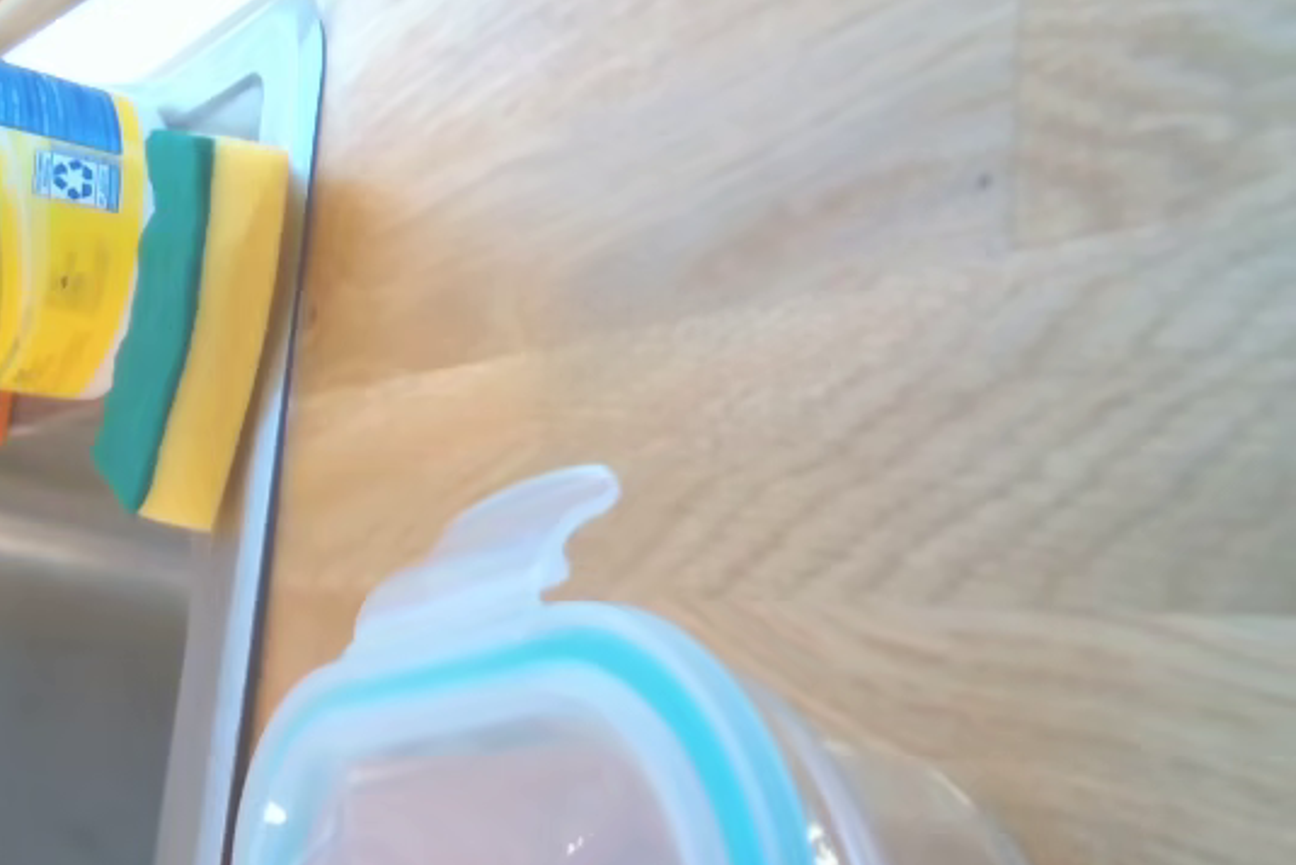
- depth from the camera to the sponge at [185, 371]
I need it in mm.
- The sponge at [185, 371] sits about 403 mm away.
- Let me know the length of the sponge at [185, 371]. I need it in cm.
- Estimated 10.6 cm.
